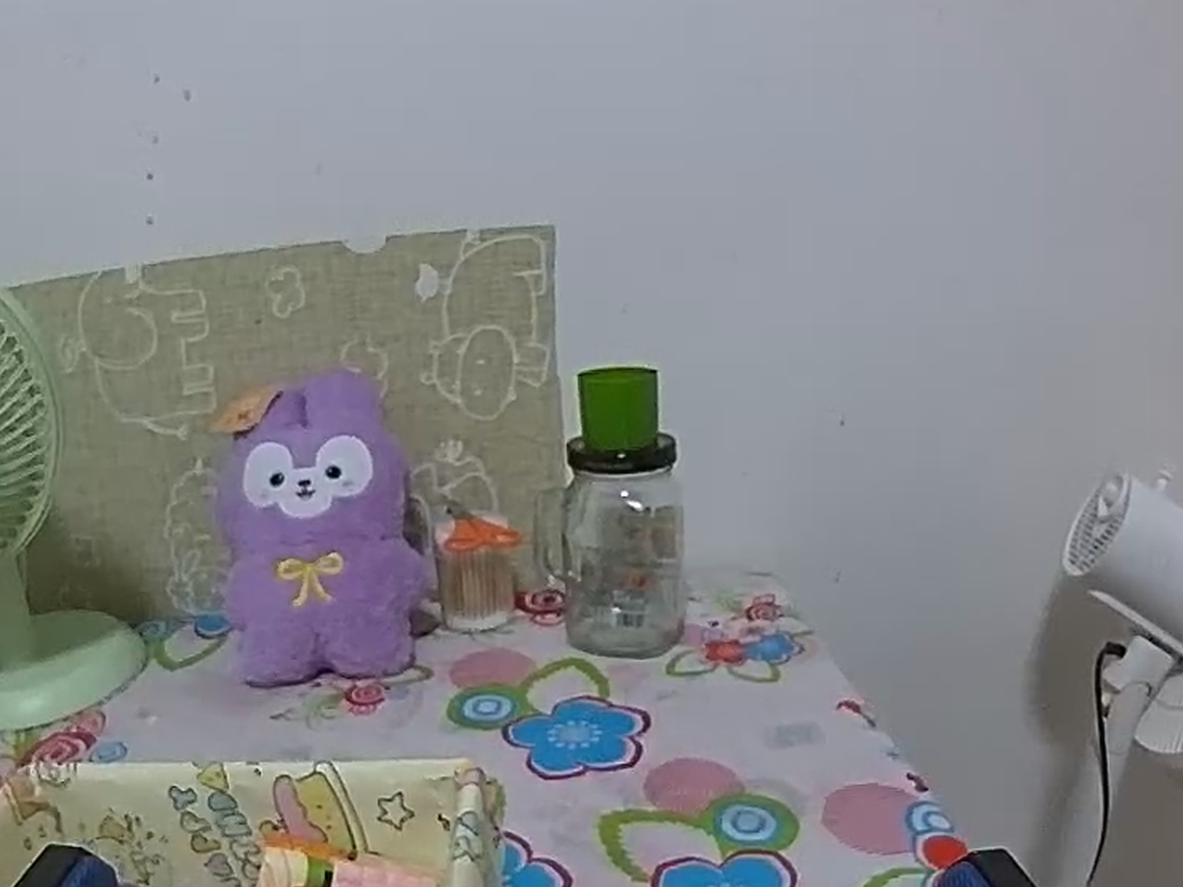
Prompt: Determine the physical width of the purple plush toy. Report lengths in mm. Return JSON.
Response: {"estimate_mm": 124}

Prompt: Quick one: depth of the purple plush toy? Report lengths in mm. Return JSON.
Response: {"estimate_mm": 654}

